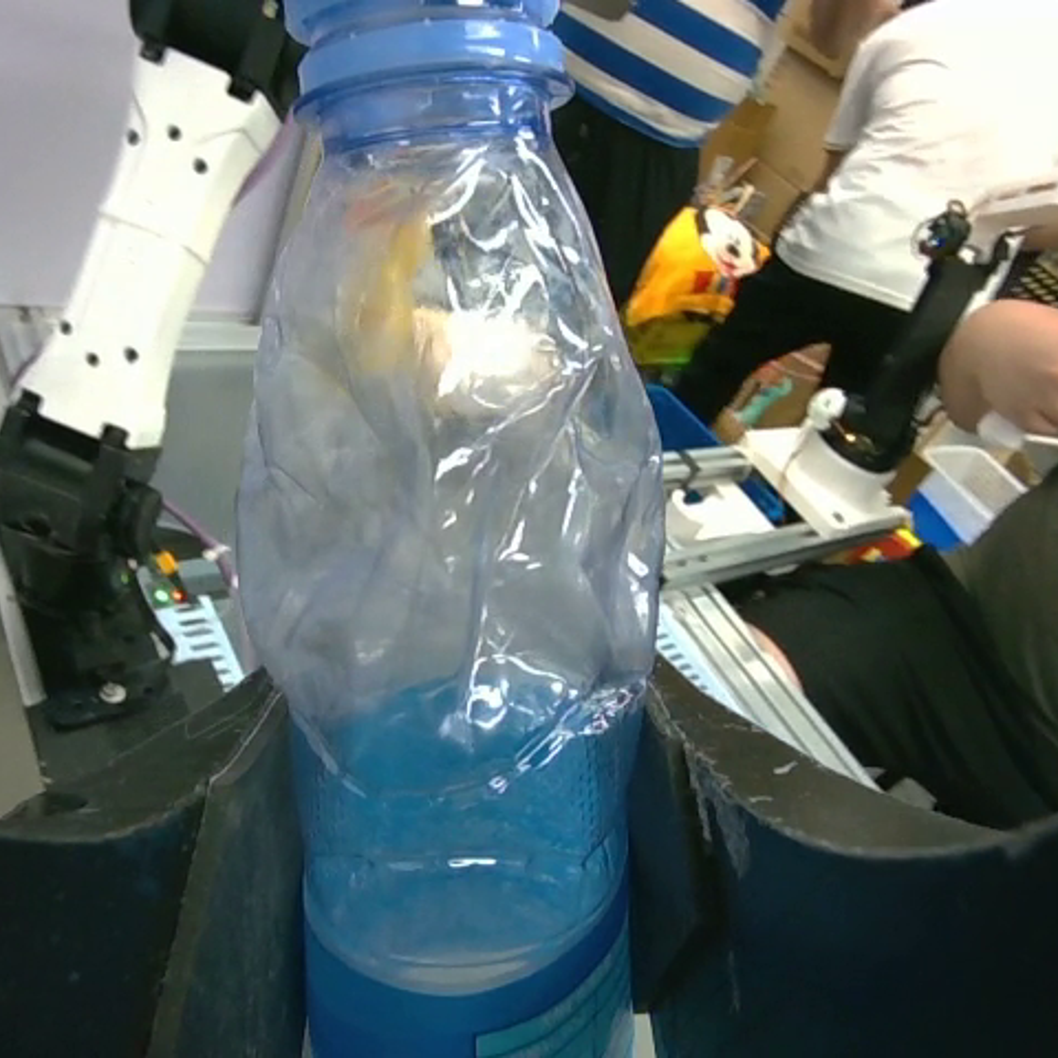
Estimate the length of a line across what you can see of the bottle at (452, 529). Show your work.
True size ≈ 5.1 cm
Endpoints: (239, 529), (662, 529)
Size in pixels = 662 - 239 = 423 px
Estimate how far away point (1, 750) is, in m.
0.47
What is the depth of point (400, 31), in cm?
8.8
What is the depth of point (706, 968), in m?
0.08
